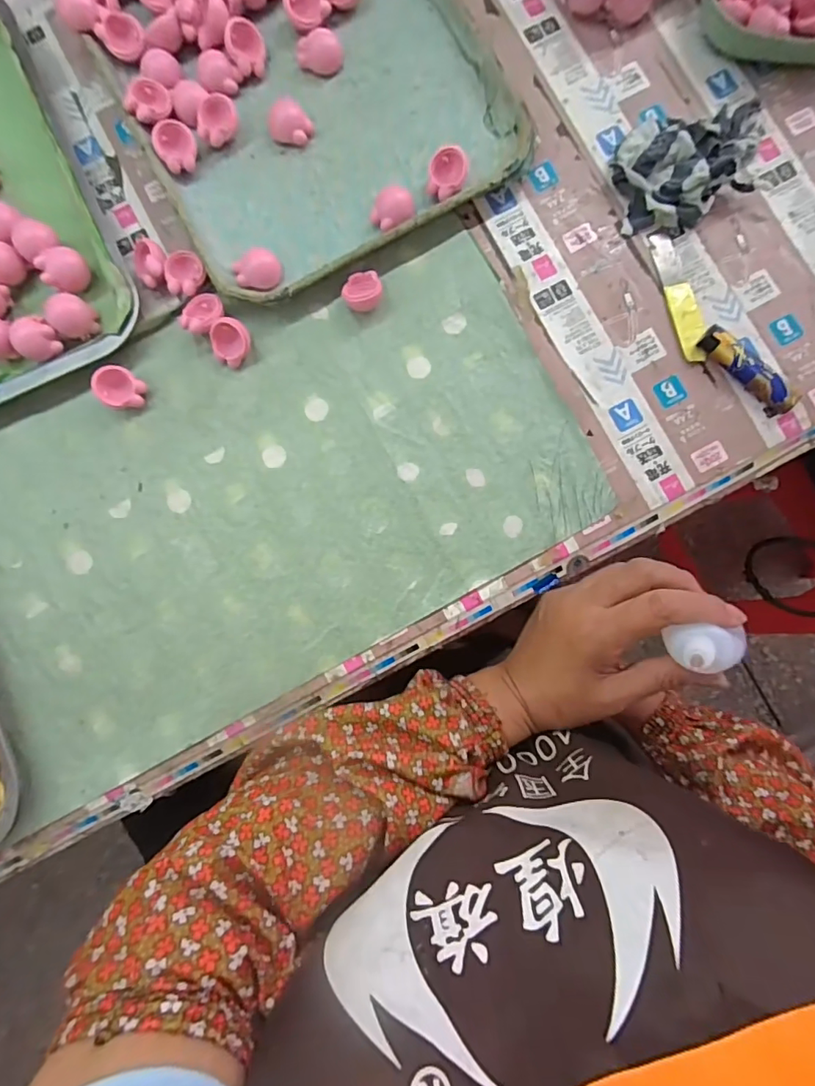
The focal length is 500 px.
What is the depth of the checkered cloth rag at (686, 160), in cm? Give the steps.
Edges: (609, 177), (752, 177)
Real size ≈ 10.3 cm
Size in the image = 752 - 609 = 143 px
Depth = focal length · real size / size in the image = 500 · 10.3 / 143 = 36.0 cm
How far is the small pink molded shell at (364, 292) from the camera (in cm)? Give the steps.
Edges: (362, 271), (362, 314)
Real size ≈ 3.1 cm
Size in the image = 314 - 271 = 43 px
Depth = focal length · real size / size in the image = 500 · 3.1 / 43 = 36.0 cm
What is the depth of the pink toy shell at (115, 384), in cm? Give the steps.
Edges: (90, 388), (147, 388)
Real size ≈ 4.2 cm
Size in the image = 147 - 90 = 57 px
Depth = focal length · real size / size in the image = 500 · 4.2 / 57 = 36.8 cm
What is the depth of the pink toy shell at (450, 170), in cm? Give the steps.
Edges: (446, 145), (446, 200)
Real size ≈ 4.0 cm
Size in the image = 200 - 145 = 55 px
Depth = focal length · real size / size in the image = 500 · 4.0 / 55 = 36.4 cm
